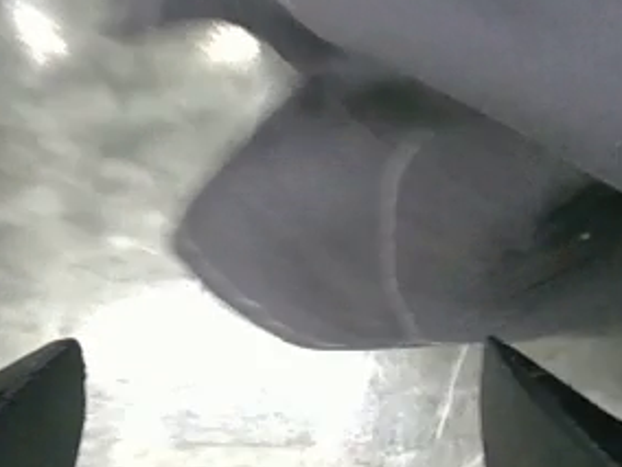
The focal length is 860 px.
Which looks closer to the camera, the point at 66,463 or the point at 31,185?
the point at 66,463

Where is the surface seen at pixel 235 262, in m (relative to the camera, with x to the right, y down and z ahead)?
(-0.020, 0.008, 0.230)

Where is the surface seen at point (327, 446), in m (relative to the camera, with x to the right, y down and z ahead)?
(0.004, 0.059, 0.236)

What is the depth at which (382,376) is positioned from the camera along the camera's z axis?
23.0cm

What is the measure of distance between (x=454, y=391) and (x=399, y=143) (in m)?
0.07

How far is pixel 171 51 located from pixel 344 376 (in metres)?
0.10

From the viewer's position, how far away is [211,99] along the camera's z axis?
9.18 inches

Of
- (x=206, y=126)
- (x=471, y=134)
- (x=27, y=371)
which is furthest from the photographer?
(x=206, y=126)

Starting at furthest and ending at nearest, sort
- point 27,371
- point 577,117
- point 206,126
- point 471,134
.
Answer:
point 206,126 → point 471,134 → point 577,117 → point 27,371

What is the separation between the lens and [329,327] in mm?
224

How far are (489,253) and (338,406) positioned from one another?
64mm

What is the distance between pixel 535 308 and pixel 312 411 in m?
0.07

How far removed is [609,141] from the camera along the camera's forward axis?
0.17 meters

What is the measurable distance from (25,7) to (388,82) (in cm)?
10.9

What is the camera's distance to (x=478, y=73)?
0.17 m

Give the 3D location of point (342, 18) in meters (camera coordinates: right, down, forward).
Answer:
(0.007, -0.044, 0.179)

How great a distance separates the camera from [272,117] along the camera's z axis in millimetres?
229

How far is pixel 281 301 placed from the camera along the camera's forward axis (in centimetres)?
22.7

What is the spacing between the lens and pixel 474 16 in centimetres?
17.0

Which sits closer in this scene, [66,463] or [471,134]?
[66,463]

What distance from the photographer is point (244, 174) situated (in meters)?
0.23

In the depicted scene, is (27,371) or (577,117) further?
(577,117)
